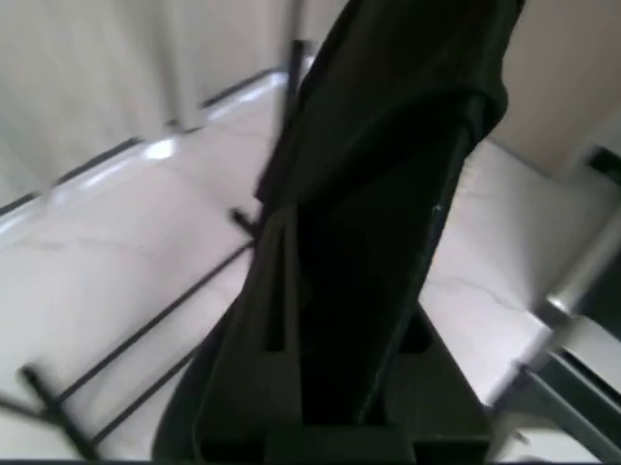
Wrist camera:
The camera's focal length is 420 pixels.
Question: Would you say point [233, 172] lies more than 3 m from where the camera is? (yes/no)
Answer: No.

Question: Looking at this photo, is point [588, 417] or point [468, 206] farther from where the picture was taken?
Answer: Point [468, 206].

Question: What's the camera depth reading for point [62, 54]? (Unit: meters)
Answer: ~1.10 m.

